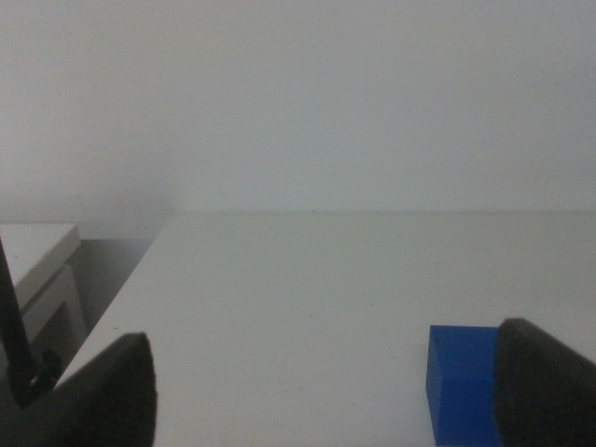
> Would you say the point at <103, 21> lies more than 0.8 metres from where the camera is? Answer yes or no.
No.
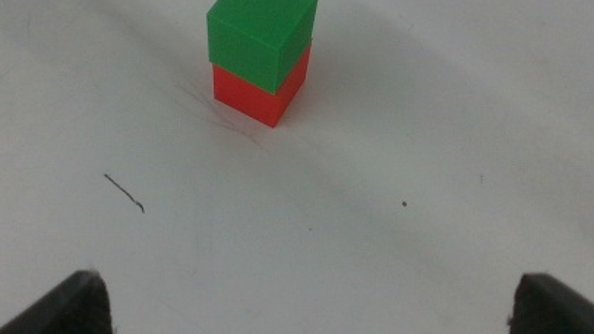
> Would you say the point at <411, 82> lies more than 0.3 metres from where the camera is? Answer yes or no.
Yes.
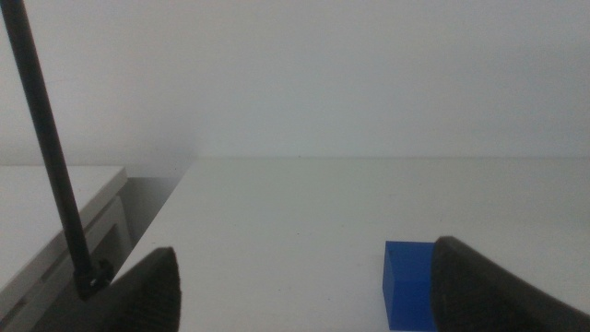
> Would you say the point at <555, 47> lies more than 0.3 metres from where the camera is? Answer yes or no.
Yes.
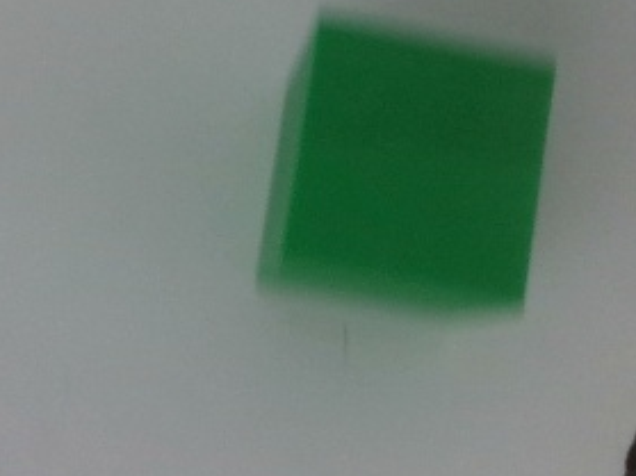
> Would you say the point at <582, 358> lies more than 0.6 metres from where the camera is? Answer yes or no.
No.
